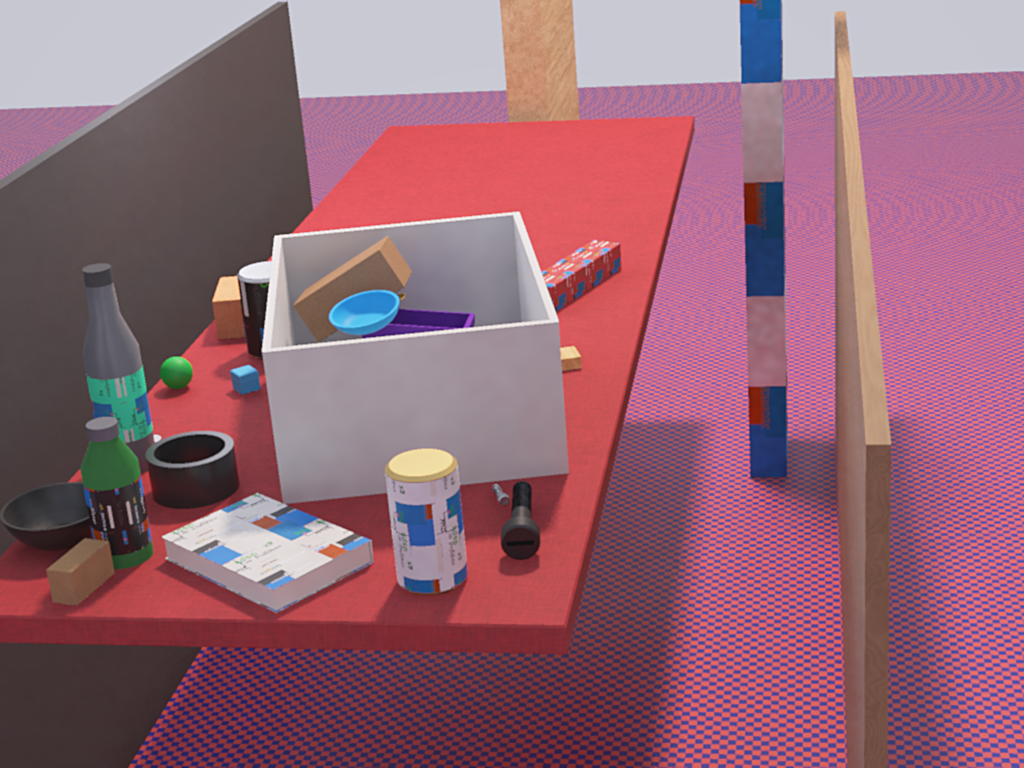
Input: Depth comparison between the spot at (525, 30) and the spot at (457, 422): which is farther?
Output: The spot at (525, 30)
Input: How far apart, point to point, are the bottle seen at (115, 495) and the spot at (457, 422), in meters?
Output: 0.35 m
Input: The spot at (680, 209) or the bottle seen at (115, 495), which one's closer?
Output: The bottle seen at (115, 495)
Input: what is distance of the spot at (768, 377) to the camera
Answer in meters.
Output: 3.11 m
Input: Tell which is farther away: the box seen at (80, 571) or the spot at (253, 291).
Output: The spot at (253, 291)
